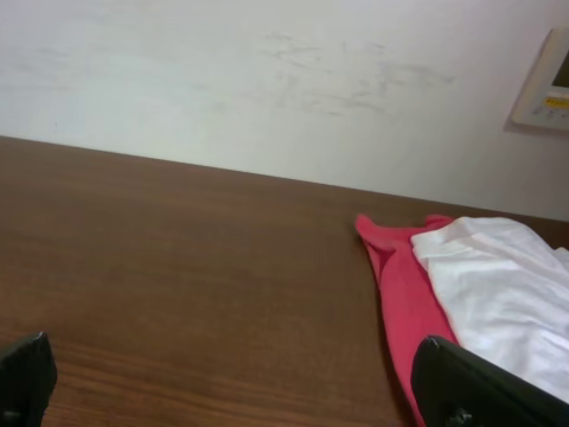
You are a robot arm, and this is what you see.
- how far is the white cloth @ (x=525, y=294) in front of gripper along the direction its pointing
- around 244 millimetres
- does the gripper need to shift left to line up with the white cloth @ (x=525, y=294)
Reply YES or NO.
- NO
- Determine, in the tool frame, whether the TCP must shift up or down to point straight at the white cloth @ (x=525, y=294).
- down
